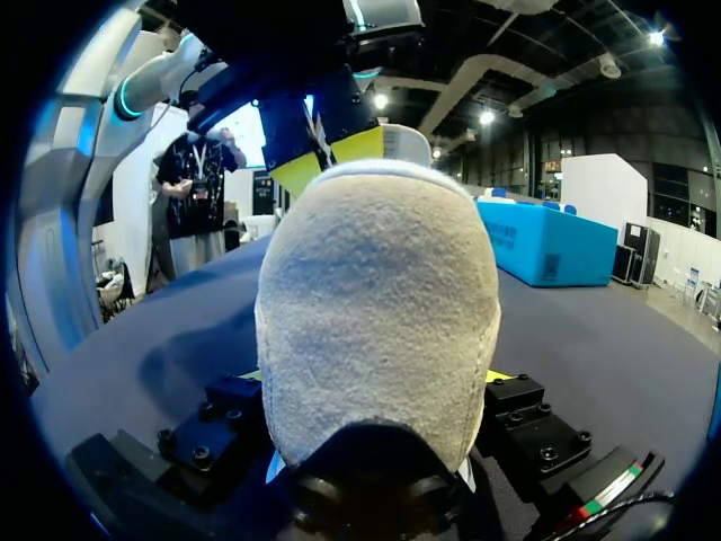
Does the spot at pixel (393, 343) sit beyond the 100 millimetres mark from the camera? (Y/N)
N
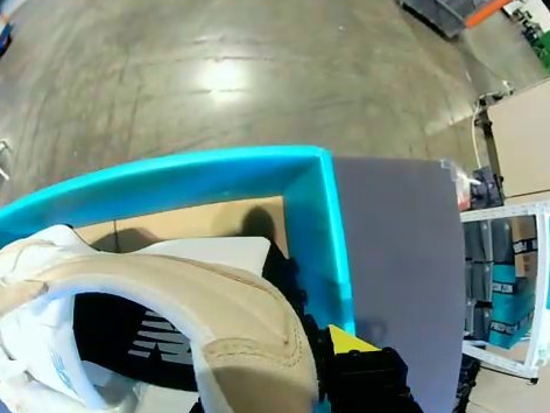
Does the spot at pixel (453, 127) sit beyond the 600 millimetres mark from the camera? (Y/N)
Y
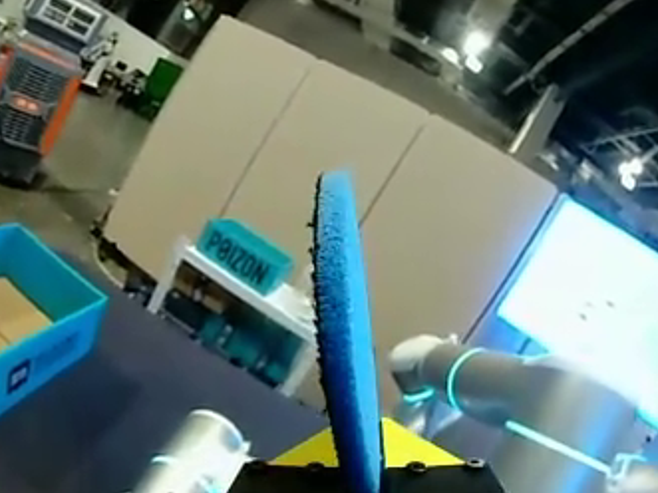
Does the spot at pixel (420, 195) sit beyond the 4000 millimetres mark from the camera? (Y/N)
N
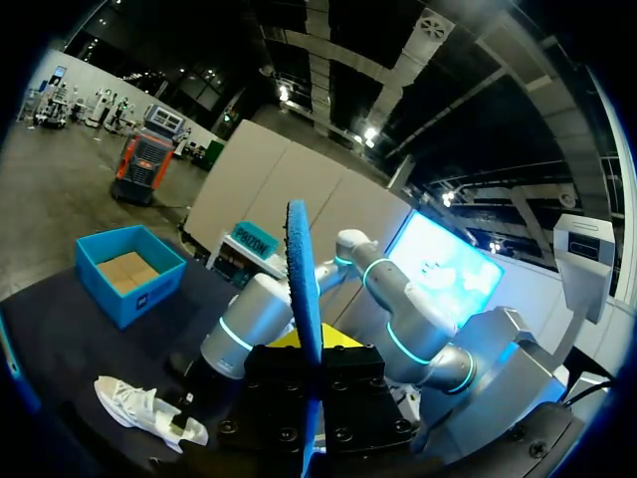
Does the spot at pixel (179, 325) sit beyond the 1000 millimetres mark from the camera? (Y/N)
N
